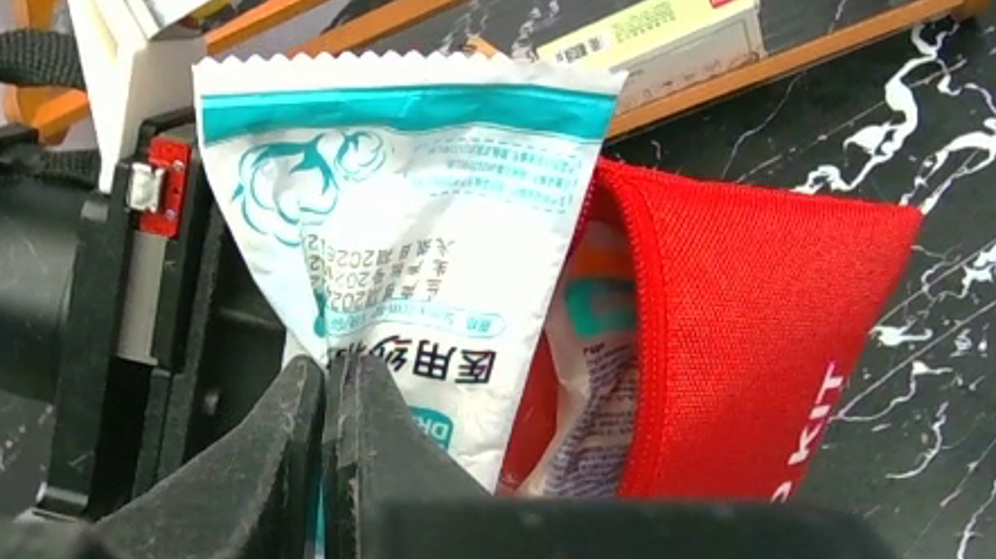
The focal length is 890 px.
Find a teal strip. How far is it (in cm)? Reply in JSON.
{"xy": [408, 109], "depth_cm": 12.3}
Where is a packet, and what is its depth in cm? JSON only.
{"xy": [399, 192], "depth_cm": 13.1}
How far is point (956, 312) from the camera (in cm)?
38.1
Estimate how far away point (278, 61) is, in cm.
11.8
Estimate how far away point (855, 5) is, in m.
0.481
